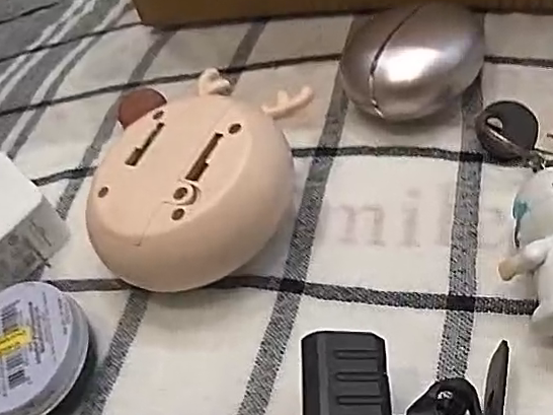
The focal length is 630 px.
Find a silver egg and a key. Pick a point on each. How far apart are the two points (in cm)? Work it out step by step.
Silver egg: pixel (412, 60), depth ≈ 20.6 cm
Key: pixel (511, 131), depth ≈ 20.3 cm
Gap in the image plane ≈ 4.2 cm
Depth gap = 20.6 − 20.3 = 0.3 cm
Straight-line distance = √(gap in the image plane² + depth gap²) = √(4.2² + 0.3²) = 4.2 cm
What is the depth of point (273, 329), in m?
0.18
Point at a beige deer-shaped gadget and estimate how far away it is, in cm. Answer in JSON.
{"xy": [192, 202], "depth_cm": 17.6}
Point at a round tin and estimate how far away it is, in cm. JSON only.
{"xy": [25, 354], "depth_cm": 17.4}
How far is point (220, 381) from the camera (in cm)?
17.8
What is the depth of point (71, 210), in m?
0.23
